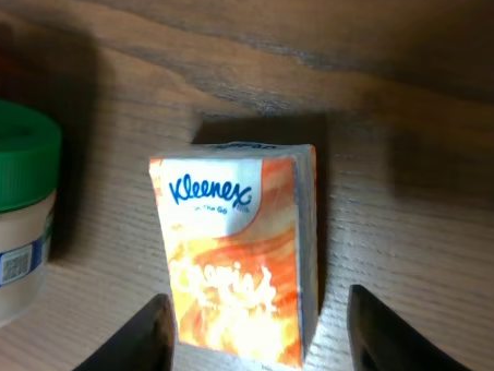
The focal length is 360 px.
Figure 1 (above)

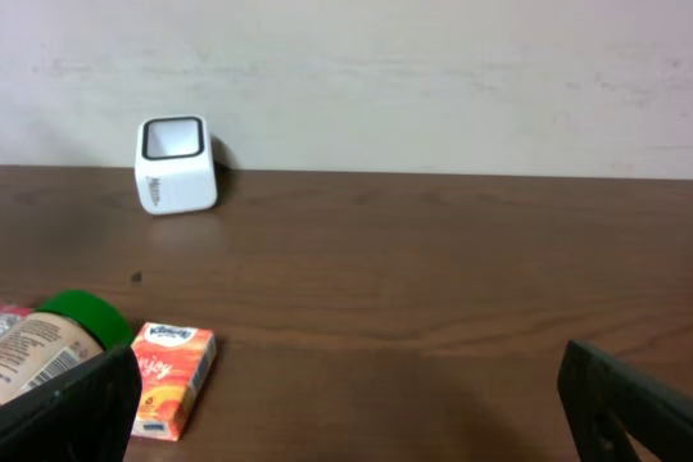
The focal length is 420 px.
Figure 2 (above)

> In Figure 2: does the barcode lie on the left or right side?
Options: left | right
left
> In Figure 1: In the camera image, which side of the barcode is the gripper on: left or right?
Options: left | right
right
